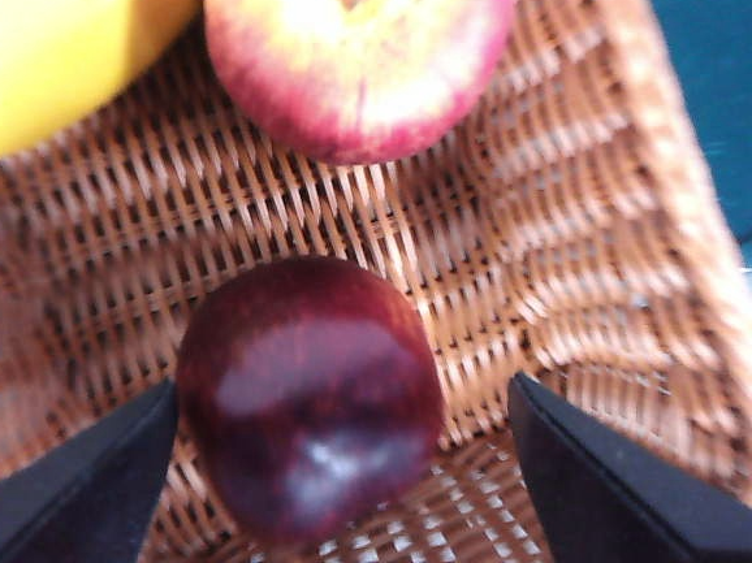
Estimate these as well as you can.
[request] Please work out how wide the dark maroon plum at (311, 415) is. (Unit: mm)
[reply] approx. 56 millimeters
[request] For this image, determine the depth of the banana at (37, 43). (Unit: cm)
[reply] approx. 12.4 centimeters
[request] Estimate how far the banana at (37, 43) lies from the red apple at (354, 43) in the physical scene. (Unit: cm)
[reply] approx. 6.6 centimeters
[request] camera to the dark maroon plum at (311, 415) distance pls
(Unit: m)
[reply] approx. 0.117 meters
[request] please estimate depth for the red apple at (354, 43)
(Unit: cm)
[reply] approx. 11.8 centimeters
